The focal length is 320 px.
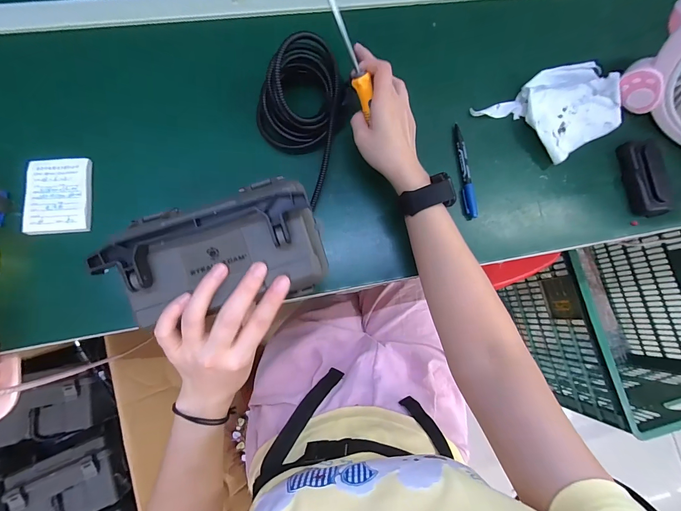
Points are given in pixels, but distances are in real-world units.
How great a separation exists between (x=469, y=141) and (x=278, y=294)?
13.53 inches

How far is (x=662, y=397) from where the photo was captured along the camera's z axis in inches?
33.96

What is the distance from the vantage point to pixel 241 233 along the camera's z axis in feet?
0.88

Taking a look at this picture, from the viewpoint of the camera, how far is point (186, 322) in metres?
0.26

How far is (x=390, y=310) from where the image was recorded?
1.814 feet

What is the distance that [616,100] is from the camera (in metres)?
0.44

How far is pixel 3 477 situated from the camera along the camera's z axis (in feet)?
1.72

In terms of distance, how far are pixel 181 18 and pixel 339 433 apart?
0.59 m

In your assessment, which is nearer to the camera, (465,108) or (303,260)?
(303,260)

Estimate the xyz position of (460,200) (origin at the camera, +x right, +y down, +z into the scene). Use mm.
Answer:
(162, -74, 429)

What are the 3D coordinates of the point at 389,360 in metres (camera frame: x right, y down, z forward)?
(0.076, 0.164, 0.498)

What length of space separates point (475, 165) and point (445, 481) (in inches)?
14.34

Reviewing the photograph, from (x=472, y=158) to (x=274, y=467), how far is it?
0.48m

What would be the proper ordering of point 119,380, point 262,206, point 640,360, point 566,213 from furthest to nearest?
point 640,360, point 119,380, point 566,213, point 262,206

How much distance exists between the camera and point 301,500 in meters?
0.24

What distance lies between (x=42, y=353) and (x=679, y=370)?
5.091 ft

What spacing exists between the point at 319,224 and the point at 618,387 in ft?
2.50

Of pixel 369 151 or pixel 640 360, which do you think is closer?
pixel 369 151

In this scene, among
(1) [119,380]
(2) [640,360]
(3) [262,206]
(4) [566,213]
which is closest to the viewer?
(3) [262,206]

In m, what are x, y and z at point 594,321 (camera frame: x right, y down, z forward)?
(0.575, 0.151, 0.721)

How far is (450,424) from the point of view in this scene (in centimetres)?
47.3

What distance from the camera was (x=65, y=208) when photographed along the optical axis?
1.217 ft

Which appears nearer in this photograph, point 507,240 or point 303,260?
point 303,260
